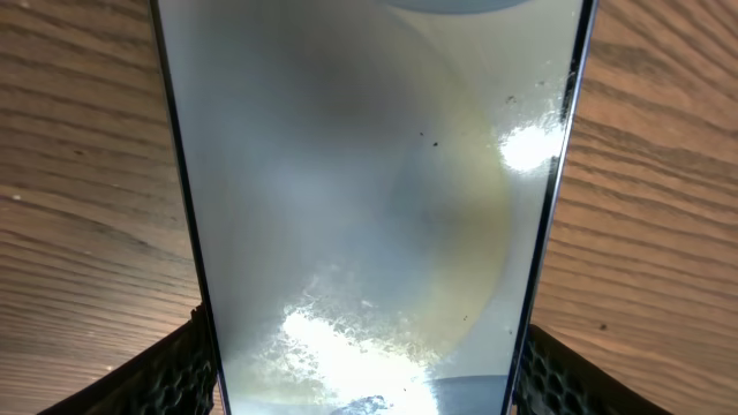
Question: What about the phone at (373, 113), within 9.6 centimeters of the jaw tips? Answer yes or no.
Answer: Yes.

